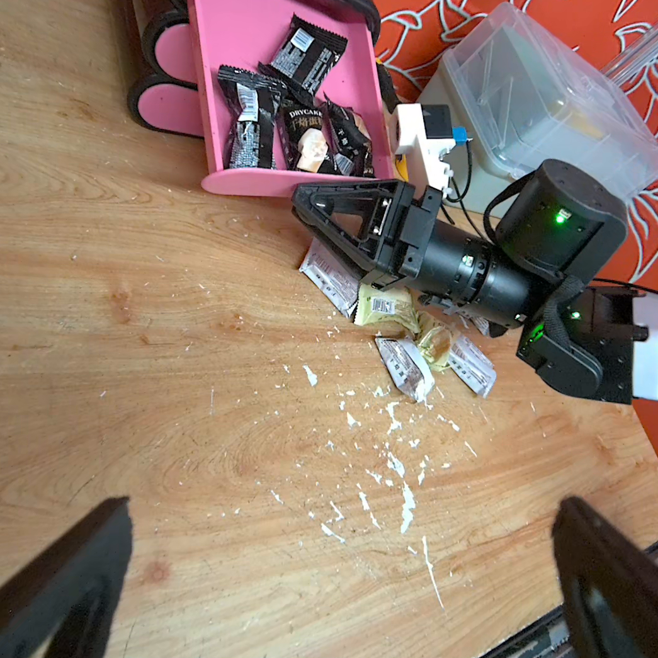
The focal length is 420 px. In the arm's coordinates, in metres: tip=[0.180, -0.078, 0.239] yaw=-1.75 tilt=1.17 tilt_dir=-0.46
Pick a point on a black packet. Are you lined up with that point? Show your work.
Black packet: pixel (252, 93)
Going straight down, the gripper lands at: (127, 566)
Offset right in the picture ~ -0.011 m (measured parallel to the ground, though from here the point appears right of the landing spot)
Offset up in the picture ~ 0.270 m
Picture right, in the arm's axes = (cos(yaw), sin(yaw)) = (cos(-1.75), sin(-1.75)) = (-0.178, -0.984)
Picture up, in the arm's axes = (-sin(yaw), cos(yaw)) = (0.984, -0.178)
Move = offset right * picture right + offset up * picture up = -0.011 * (-0.178, -0.984) + 0.270 * (0.984, -0.178) = (0.268, -0.037) m
New position = tip + move = (0.180, -0.078) + (0.268, -0.037) = (0.448, -0.115) m
Length of the move = sqrt(0.268**2 + (-0.037)**2) = 0.271 m
Lined up (within 0.02 m)? 0.271 >= 0.02, so no
